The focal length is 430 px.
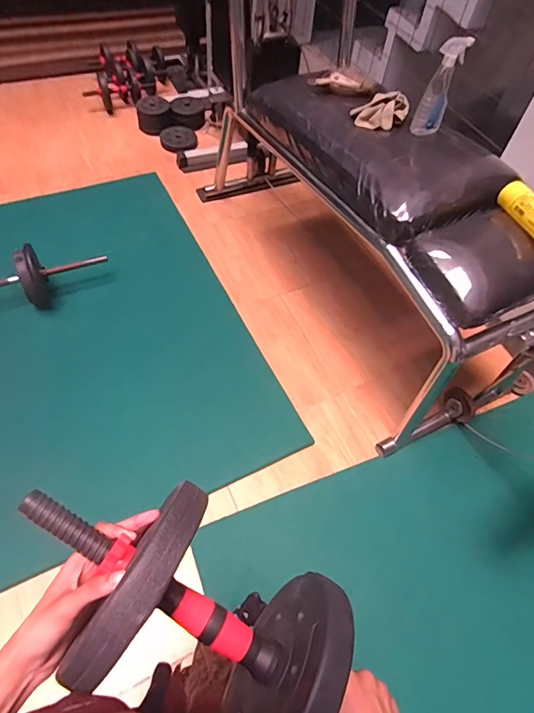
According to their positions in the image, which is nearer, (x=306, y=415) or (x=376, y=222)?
(x=376, y=222)

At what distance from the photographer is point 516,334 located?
1.074 meters

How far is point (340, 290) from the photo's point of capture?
1.803 m

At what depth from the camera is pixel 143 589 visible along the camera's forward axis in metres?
0.303

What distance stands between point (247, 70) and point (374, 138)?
70.4cm

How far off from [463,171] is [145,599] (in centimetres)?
123.1

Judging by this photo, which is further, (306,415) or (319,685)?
(306,415)

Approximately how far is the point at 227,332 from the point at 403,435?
73.1 cm

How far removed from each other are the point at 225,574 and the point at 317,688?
3.168 feet

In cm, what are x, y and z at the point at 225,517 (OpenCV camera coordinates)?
(-12.3, 47.9, 128.0)

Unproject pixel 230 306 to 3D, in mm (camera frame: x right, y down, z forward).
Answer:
(-143, -199, 1702)

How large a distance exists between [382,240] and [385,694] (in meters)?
0.968

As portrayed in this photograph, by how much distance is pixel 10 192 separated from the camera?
6.137 ft

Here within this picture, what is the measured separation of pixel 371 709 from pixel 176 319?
4.594 ft

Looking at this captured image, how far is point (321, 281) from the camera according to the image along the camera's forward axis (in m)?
1.828

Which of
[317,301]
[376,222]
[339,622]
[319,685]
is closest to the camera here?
[319,685]

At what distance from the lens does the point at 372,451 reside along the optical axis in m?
1.403

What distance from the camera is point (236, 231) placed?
1967 mm

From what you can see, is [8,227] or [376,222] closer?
[376,222]

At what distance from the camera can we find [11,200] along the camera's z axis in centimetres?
187.9

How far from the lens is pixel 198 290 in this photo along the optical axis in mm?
1708

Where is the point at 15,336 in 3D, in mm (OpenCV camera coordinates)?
(-929, -75, 1590)

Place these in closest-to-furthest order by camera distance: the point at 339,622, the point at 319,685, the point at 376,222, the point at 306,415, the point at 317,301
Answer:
1. the point at 319,685
2. the point at 339,622
3. the point at 376,222
4. the point at 306,415
5. the point at 317,301
